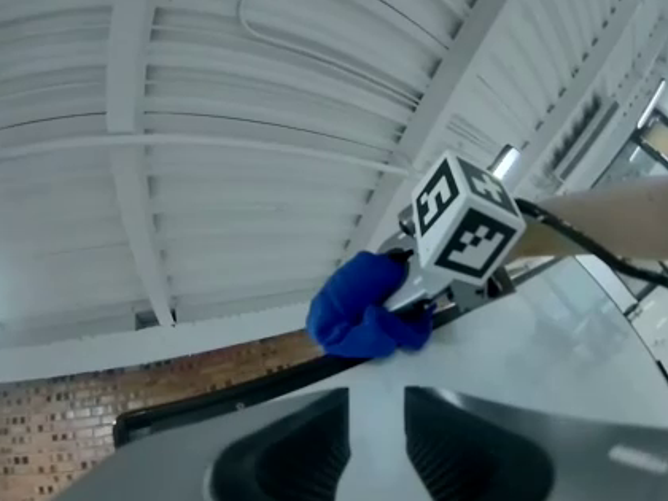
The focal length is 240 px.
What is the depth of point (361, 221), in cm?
187.3
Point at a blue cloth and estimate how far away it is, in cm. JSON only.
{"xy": [350, 325], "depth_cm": 23.4}
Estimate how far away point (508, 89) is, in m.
1.540
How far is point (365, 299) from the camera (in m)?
0.239
